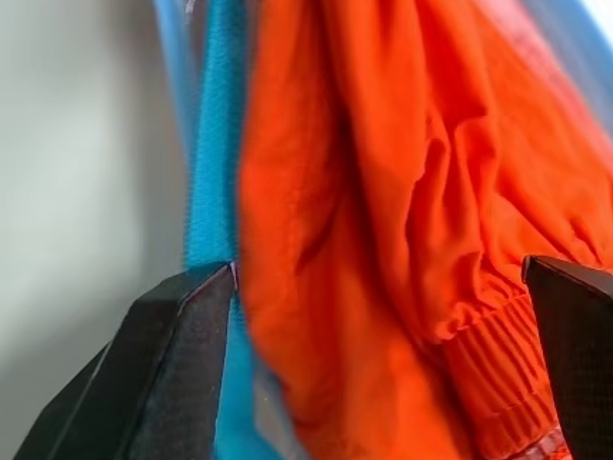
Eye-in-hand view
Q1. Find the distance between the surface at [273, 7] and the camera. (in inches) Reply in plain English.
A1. 4.2 inches from the camera.

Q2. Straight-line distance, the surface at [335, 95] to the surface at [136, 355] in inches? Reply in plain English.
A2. Estimated: 2.5 inches.

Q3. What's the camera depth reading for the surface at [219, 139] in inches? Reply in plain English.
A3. It's 4.3 inches away.

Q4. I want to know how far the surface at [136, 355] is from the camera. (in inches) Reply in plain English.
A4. That's 2.7 inches.

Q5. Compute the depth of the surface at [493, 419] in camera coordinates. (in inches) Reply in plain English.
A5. Approximately 4.2 inches.

